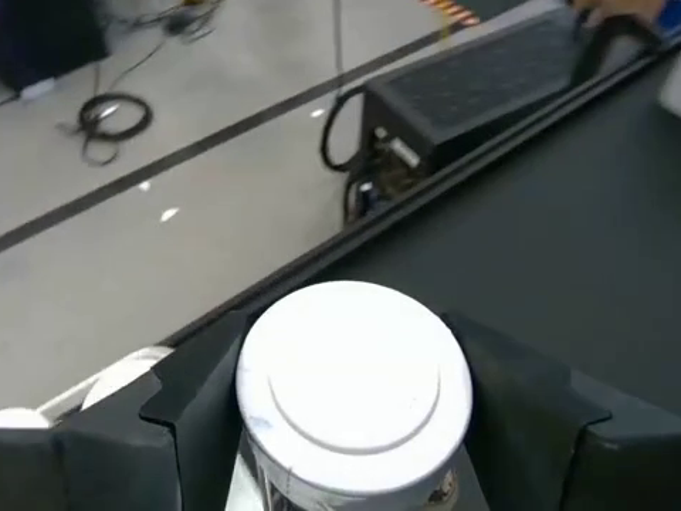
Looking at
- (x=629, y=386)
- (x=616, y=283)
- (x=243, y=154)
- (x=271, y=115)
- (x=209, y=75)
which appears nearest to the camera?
(x=629, y=386)

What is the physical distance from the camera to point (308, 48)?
212.5 centimetres

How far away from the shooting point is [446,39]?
7.209 feet

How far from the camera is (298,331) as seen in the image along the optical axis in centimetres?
9.4

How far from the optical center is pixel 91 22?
1.977 meters

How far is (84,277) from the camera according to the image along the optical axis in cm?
135.3

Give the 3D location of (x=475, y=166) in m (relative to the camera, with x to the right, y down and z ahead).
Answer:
(0.123, -0.081, 0.434)

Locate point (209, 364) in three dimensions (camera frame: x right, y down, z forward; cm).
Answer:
(-2.2, 1.8, 7.6)

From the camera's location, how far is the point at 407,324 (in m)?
0.095

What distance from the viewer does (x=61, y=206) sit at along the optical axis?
4.989 feet

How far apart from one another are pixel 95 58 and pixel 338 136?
1.302 meters

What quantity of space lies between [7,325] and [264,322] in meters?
1.510

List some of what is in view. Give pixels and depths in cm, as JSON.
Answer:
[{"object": "round white lid", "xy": [356, 376], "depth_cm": 8.8}]

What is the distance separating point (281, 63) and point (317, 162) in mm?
673

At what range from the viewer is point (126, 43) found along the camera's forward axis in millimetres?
2135

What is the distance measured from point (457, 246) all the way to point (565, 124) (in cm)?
20.9

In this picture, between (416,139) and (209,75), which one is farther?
(209,75)

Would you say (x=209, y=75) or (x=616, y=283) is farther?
(x=209, y=75)
